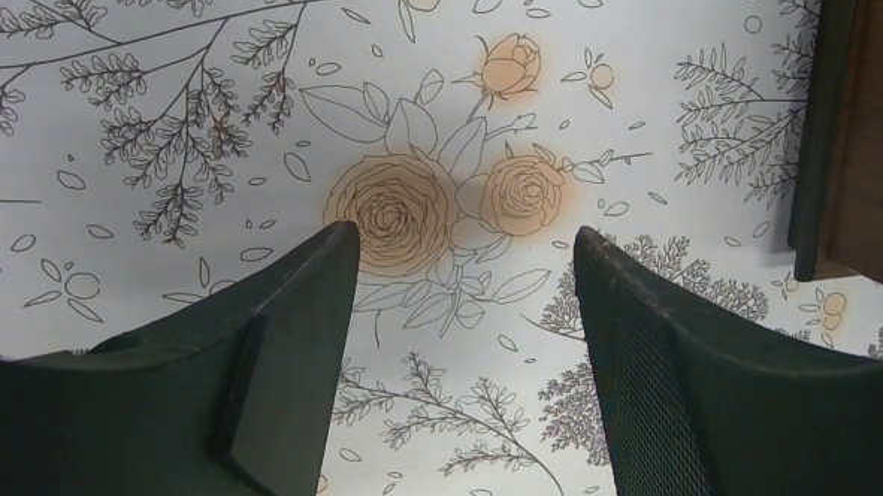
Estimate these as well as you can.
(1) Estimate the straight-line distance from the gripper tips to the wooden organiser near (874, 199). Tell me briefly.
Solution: Distance from the fingertips to the wooden organiser: 132 mm.
